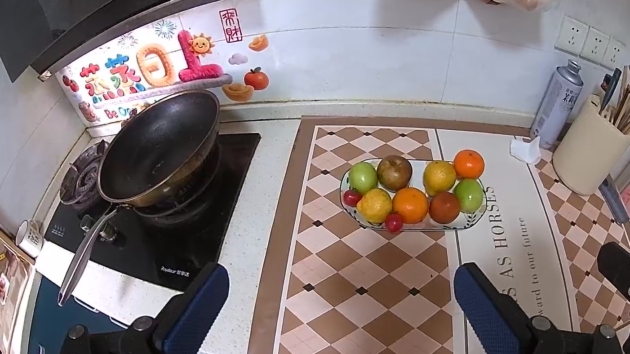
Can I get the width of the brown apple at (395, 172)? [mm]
Around 65 millimetres across.

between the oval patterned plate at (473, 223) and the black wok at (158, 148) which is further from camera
The black wok is farther.

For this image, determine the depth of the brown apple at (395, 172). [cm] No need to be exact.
That's 48 centimetres.

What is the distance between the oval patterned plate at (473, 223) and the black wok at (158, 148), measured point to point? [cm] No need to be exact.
Somewhere around 69 centimetres.

